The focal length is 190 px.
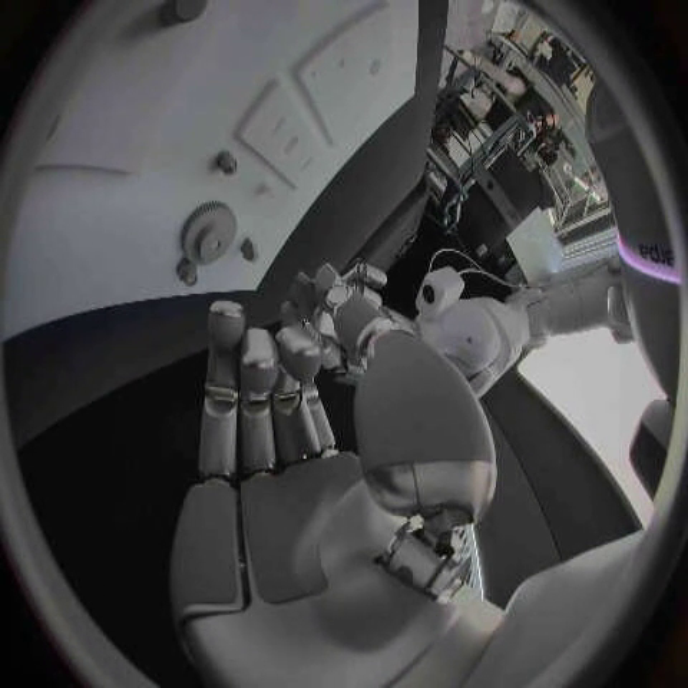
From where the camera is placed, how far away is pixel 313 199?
273 millimetres

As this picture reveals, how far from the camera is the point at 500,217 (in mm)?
800

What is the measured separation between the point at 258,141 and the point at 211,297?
191 millimetres

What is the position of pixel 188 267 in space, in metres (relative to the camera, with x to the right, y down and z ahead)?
(-0.155, -0.064, 0.160)

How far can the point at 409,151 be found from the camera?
347 millimetres

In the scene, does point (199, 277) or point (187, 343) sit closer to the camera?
point (199, 277)

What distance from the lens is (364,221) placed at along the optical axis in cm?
53.0

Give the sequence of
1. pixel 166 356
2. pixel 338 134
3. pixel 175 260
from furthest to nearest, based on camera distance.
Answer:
pixel 166 356 → pixel 338 134 → pixel 175 260

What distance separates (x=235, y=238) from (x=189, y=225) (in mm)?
75

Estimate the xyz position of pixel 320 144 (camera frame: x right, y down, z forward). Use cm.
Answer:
(-2.1, -19.0, 18.4)

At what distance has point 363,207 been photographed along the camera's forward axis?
0.438 metres

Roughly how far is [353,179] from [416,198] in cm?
68.3

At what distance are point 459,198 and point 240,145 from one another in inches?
43.83

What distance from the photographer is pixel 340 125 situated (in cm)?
17.6

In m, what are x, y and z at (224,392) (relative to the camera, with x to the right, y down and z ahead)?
(-0.056, 0.019, 0.085)

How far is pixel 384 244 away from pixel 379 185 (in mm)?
655

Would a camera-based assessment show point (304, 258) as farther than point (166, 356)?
Yes

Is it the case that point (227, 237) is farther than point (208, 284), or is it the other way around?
point (208, 284)

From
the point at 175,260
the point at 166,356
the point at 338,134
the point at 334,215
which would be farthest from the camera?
the point at 334,215

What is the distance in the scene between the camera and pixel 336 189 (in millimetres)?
296

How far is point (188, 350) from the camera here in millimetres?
287

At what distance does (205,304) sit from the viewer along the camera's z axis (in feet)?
0.822

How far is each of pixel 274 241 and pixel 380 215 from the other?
44.3 cm
